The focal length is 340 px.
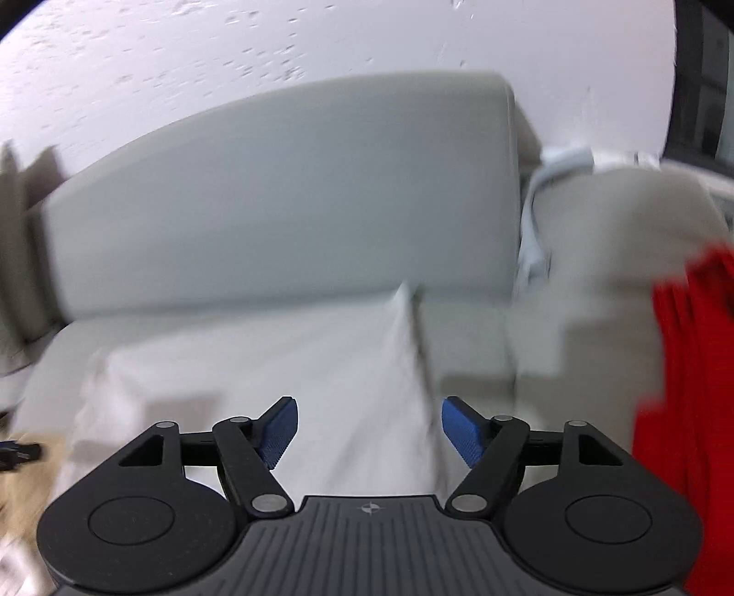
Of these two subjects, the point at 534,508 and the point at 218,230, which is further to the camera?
the point at 218,230

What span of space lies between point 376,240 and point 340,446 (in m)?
0.244

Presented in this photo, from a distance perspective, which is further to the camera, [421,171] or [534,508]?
[421,171]

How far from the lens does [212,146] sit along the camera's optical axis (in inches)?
15.09

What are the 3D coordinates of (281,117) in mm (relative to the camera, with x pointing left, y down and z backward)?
(110, -256, -361)

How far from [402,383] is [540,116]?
0.447m

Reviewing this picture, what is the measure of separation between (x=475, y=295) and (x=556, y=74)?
373 millimetres

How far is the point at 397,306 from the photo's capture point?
41.3 centimetres

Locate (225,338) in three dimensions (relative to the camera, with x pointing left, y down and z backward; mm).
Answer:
(188, 20, -415)

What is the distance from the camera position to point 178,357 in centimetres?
40.2

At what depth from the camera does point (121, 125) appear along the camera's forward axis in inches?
17.28

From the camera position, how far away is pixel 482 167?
0.356 m

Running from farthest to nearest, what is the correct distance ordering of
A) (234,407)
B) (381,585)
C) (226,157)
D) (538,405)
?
1. (226,157)
2. (234,407)
3. (538,405)
4. (381,585)

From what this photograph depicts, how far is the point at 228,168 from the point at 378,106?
21.0cm

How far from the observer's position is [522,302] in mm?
323

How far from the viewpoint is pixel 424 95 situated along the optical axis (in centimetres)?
33.3

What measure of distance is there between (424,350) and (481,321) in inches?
2.85

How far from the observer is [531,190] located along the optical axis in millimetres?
393

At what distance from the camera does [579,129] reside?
407 millimetres

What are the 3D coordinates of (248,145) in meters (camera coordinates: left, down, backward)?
(0.157, -0.228, -0.379)

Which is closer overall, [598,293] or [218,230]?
[598,293]

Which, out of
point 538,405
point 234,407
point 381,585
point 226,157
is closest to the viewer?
point 381,585

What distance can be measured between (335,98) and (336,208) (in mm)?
142
